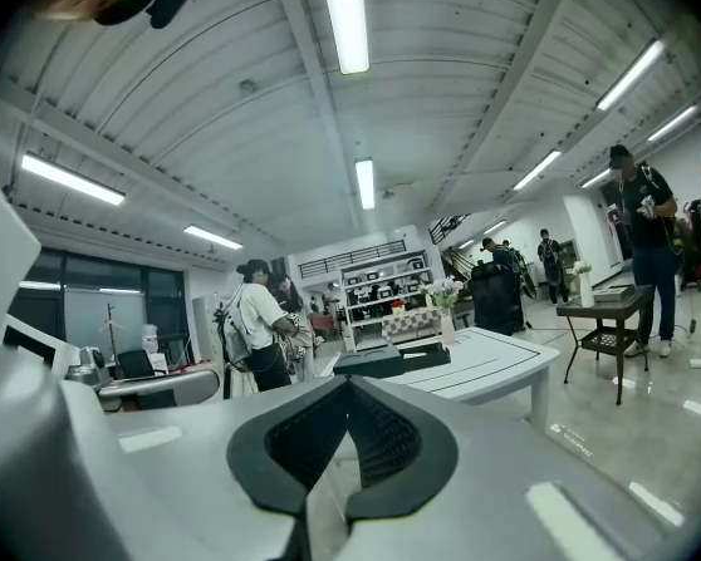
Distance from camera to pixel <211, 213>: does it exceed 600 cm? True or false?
False.

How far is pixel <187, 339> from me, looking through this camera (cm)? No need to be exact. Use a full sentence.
Seen from the camera, pixel <187, 339> lies at a depth of 352 cm.

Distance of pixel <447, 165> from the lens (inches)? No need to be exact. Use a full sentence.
Pixel <447, 165> sits 106 in from the camera.

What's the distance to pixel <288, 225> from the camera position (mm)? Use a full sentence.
Pixel <288, 225> appears at a camera distance of 3818 mm.

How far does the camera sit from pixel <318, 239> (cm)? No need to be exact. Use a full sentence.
Along the camera's viewing axis, pixel <318, 239> is 470 cm out.

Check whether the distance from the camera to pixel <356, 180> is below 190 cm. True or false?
False.

